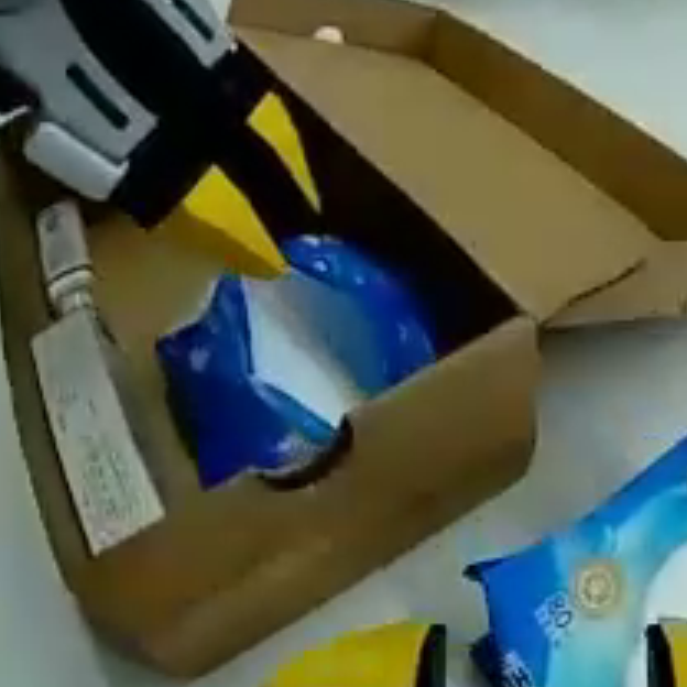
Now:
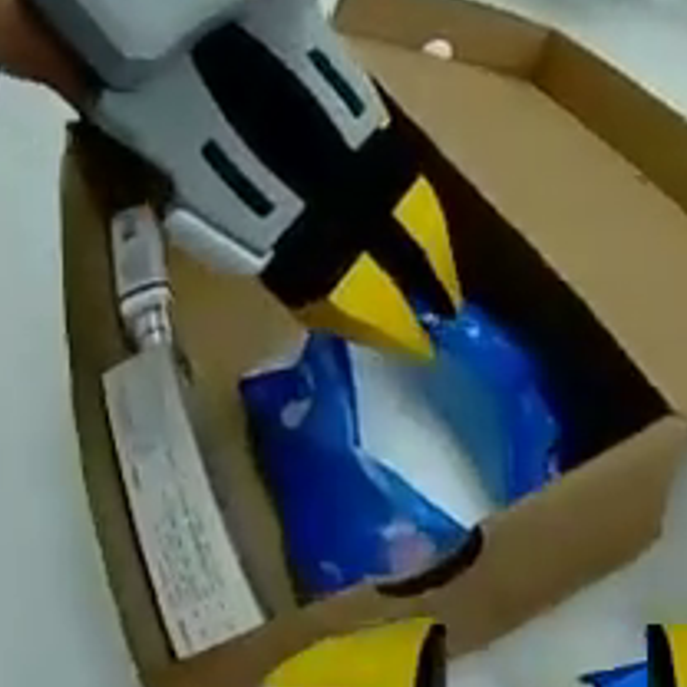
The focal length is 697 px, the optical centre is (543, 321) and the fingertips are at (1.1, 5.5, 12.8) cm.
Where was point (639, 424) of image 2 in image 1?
[490, 325]
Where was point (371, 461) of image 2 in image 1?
[264, 385]
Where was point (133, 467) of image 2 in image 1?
[59, 414]
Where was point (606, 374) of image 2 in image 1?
[465, 290]
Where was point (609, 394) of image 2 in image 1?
[474, 316]
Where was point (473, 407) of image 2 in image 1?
[355, 334]
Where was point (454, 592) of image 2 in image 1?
[334, 486]
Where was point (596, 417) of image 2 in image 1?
[460, 333]
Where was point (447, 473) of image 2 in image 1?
[331, 391]
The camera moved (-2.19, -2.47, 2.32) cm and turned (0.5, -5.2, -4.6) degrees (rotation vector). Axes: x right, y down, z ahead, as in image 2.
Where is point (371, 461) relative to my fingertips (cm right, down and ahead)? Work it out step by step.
In image 1: (264, 385)
Lens distortion: large, but it mostly cancels out here
Corrected for the turn = (264, 385) rotated by (-0.5, 5.2, 4.6) degrees = (331, 370)
Parallax in y = 370 − 461 = -91 px
Pixels from centre = 370 − 321 = 49 px
Depth = (focal length × move down − pixels from centre × move ahead) ÷ parallax = (697 × (-2.47) − 49 × 2.32) ÷ (-91) = (-1721.59 − 113.68) ÷ (-91) = -1835.27 ÷ (-91) = 20.2 cm
Right of the camera ≈ -5.1 cm
Down from the camera ≈ 4.2 cm
Offset = (right, down, depth) − fingertips = (-5.1, 4.2, 20.2) − (1.1, 5.5, 12.8) = (-6.2, -1.3, 7.4) cm
Between the fingers? no
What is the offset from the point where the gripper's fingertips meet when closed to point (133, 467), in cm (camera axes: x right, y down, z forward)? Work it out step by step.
In image 1: (59, 414)
Lens distortion: too large to triangulate
Estimated depth ≈ 18.7 cm
Right of the camera ≈ -12.8 cm
Down from the camera ≈ 4.5 cm
Offset = (right, down, depth) − fingertips = (-12.8, 4.5, 18.7) − (1.1, 5.5, 12.8) = (-13.9, -1.0, 5.9) cm
Between the fingers? no
